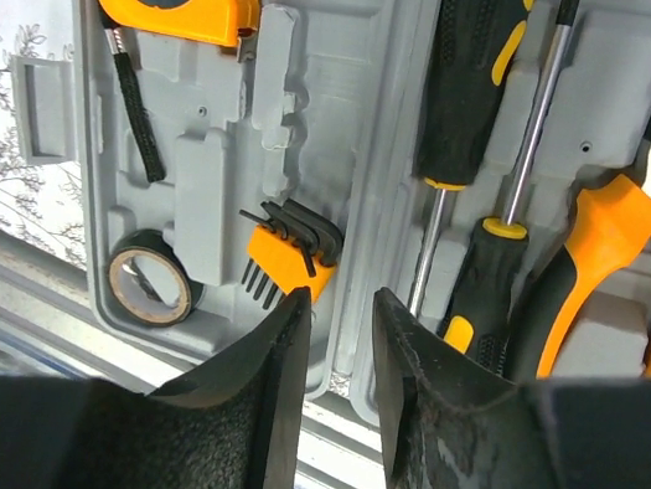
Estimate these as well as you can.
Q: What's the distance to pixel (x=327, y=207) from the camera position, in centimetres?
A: about 18.9 cm
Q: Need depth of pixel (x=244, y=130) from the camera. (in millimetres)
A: about 186 mm
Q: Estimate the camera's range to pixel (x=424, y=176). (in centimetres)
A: about 16.1 cm
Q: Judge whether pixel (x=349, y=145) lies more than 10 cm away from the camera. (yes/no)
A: yes
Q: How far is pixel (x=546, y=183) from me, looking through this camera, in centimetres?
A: about 15.4 cm
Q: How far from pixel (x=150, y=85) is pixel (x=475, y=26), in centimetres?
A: about 12.9 cm
